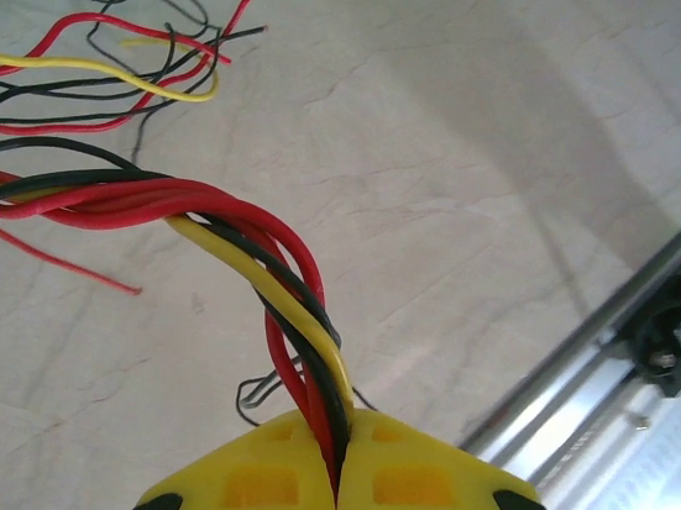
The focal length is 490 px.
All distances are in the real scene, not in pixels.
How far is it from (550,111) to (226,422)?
32.3 centimetres

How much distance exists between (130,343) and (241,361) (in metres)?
0.06

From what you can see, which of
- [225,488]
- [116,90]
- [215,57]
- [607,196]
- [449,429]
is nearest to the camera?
[225,488]

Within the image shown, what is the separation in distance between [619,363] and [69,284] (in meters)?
0.38

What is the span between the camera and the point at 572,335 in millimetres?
360

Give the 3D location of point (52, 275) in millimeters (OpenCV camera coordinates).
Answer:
(-147, 11, 242)

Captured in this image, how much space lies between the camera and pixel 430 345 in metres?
0.32

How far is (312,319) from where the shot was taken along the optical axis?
0.243 ft

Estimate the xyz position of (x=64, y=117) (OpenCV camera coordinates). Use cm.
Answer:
(-14.6, -7.3, 25.2)

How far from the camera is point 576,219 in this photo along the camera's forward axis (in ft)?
1.23

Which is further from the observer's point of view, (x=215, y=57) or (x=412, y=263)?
(x=412, y=263)

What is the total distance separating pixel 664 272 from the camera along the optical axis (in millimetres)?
400

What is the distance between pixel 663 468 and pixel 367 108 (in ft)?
1.17

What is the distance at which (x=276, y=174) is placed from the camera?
29.1 cm

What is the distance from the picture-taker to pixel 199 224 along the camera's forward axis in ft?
0.25

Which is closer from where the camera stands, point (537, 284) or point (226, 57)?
point (226, 57)

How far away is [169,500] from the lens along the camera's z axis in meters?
0.06

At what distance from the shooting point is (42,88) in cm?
25.0

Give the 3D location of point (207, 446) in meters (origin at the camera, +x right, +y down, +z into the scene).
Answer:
(-0.072, 0.104, 0.260)

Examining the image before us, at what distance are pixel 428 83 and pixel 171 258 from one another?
0.21 meters

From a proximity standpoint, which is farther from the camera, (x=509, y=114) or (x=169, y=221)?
(x=509, y=114)

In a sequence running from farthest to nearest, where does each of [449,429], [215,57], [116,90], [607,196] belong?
[607,196], [449,429], [215,57], [116,90]

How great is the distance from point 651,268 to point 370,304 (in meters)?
0.25
